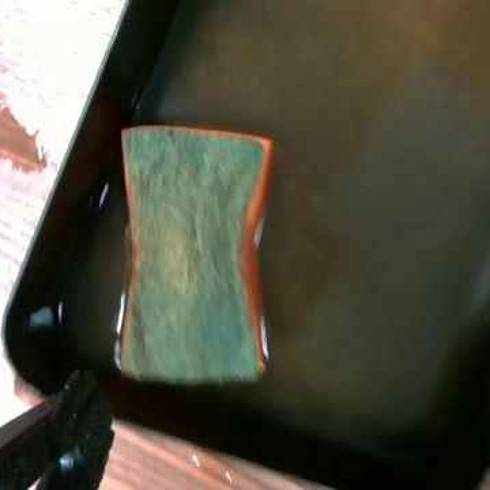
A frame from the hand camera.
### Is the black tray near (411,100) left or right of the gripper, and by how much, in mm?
49 millimeters right

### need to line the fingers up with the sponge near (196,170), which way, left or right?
left

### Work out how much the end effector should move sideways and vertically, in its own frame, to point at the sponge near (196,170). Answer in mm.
34 millimeters left / 28 millimeters up

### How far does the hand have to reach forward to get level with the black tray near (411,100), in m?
0.124 meters

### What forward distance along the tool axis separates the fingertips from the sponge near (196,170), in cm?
7.8 centimeters

